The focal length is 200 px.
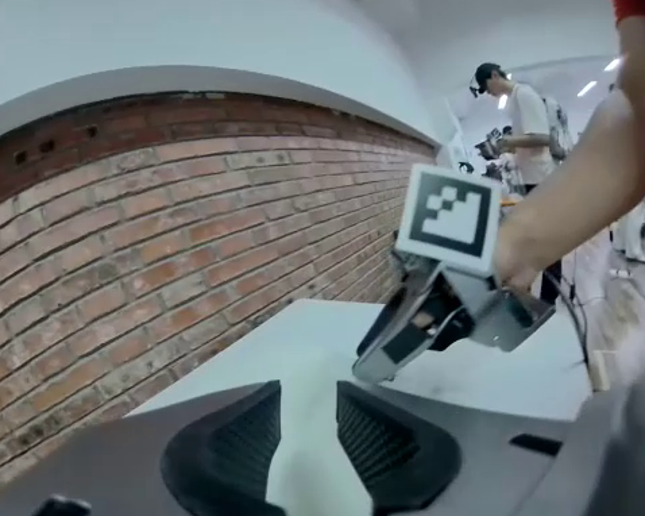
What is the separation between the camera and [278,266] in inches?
25.63

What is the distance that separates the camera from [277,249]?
653 millimetres

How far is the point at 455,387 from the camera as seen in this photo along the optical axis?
0.191 meters

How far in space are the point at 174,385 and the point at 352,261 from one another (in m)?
0.807

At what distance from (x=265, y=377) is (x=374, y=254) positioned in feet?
2.929

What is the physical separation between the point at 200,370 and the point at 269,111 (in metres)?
0.861

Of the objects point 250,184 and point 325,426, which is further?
point 250,184

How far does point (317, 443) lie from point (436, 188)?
26.0cm

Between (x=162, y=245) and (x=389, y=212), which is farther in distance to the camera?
(x=389, y=212)

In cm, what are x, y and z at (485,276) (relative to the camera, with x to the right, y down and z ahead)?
(11.1, 1.0, 12.0)

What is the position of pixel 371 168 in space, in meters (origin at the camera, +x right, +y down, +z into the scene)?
(0.287, -0.524, 1.149)

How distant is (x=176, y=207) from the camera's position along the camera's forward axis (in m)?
0.447

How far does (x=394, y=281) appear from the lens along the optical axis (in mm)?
1248

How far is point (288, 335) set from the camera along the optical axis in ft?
1.372

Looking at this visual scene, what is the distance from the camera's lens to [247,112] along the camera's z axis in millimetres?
613

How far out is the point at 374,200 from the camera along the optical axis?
3.697ft

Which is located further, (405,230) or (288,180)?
(288,180)

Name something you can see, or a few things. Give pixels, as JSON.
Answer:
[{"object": "person", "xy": [524, 112]}]
